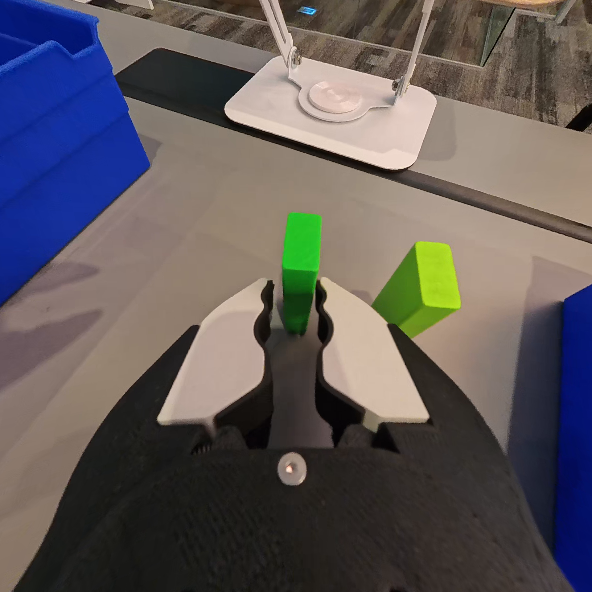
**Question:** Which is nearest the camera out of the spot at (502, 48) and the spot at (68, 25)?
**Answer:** Of the spot at (502, 48) and the spot at (68, 25), the one in front from the camera's view is the spot at (68, 25).

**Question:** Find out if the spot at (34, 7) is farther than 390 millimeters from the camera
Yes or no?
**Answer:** No.

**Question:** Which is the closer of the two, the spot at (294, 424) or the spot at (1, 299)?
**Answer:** Measured from the camera, the closer of the spot at (294, 424) and the spot at (1, 299) is the spot at (294, 424).

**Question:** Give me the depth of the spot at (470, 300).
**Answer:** The spot at (470, 300) appears at a camera distance of 194 millimeters.

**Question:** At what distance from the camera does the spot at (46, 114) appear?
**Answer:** Relative to the camera, the spot at (46, 114) sits at a depth of 155 millimeters.

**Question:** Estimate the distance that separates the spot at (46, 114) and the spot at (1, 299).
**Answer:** The distance separating the spot at (46, 114) and the spot at (1, 299) is roughly 130 millimeters.

